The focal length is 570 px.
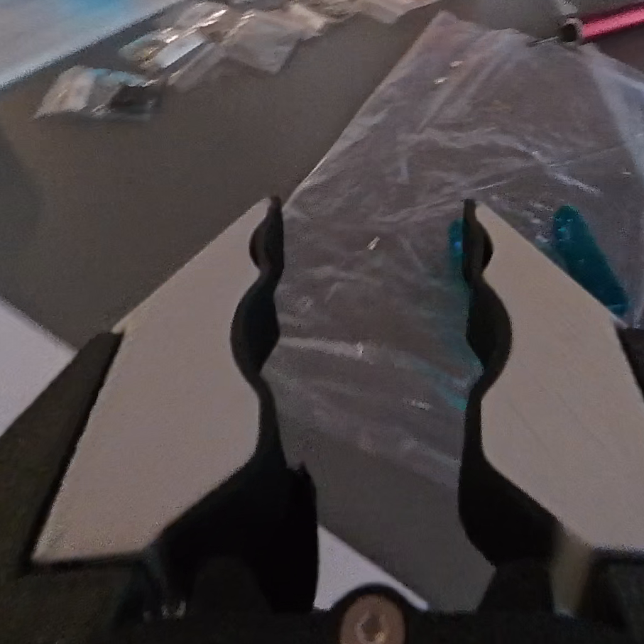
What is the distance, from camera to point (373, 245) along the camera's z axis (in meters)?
0.270

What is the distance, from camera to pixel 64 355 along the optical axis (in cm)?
24.3

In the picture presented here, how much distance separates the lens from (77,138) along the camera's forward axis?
312mm

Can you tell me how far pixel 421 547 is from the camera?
20.1 centimetres

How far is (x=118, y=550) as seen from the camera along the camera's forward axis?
0.222 ft

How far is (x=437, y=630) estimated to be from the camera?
5.4cm

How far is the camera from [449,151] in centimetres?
30.6

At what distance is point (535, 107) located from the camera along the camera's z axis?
0.326 m
